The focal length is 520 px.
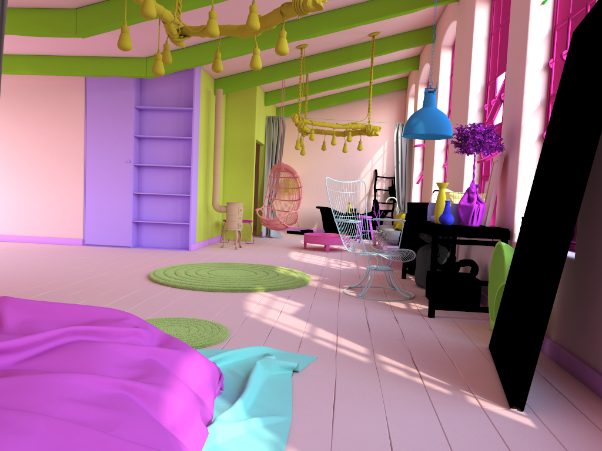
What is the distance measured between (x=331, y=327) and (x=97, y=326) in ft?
7.20

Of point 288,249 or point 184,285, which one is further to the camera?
point 288,249

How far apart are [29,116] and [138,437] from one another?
8.50 metres

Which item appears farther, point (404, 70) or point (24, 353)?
point (404, 70)

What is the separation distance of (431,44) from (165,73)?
195 inches

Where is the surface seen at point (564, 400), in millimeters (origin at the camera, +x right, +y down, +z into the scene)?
(1404, 904, 2781)

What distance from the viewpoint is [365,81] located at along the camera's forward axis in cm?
1141

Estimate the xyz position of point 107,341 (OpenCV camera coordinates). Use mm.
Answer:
(-846, 481, 2278)

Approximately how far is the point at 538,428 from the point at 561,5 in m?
3.49

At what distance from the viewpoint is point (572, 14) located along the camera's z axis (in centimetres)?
403

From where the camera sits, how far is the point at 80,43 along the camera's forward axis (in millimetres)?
7026

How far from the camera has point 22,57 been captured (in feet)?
25.7

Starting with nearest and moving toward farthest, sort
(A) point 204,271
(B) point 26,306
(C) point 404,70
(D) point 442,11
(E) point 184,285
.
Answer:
(B) point 26,306 → (E) point 184,285 → (A) point 204,271 → (D) point 442,11 → (C) point 404,70

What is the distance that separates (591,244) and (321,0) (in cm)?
231

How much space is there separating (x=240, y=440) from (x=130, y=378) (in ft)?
1.75

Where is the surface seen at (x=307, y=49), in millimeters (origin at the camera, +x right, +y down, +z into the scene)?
(117, -3161, 9049)

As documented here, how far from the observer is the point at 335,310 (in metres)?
4.70

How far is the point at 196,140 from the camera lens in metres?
8.68

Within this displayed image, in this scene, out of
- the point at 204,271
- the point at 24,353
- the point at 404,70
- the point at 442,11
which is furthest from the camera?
the point at 404,70

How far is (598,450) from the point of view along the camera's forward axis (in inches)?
87.8

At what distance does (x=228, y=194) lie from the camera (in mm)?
10736

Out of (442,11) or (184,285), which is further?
(442,11)

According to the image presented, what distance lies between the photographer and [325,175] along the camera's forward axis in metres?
13.8
